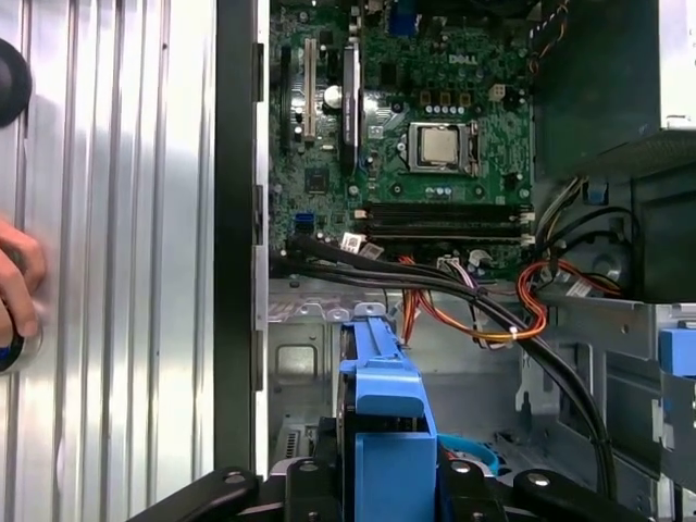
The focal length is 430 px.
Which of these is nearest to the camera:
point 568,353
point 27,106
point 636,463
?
point 636,463

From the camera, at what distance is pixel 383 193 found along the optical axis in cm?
38.2

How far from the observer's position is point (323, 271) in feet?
1.03

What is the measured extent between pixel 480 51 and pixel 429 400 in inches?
12.80

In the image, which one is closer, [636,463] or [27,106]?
[636,463]

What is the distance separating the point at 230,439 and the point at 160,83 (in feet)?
1.07

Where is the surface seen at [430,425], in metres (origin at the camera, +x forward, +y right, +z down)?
(0.115, 0.022, 0.043)

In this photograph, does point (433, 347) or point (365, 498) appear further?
point (433, 347)

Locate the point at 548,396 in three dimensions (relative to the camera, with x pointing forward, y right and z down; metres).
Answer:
(0.348, 0.163, 0.106)

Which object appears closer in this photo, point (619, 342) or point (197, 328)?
point (619, 342)

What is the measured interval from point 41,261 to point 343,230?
0.863 feet

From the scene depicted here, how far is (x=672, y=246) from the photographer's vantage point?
1.189 feet

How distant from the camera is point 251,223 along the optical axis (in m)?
0.22

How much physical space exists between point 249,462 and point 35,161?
0.34m

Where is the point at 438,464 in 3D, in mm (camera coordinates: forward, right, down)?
(116, 24, 54)

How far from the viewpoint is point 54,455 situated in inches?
14.74

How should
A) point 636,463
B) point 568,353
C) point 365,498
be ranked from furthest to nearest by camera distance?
point 568,353 > point 636,463 > point 365,498

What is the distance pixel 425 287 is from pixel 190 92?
274 mm

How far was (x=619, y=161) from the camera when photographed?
1.079 ft

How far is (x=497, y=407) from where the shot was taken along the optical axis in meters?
0.40

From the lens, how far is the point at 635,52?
275mm

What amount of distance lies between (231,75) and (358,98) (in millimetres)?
121

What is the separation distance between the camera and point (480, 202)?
1.275 feet
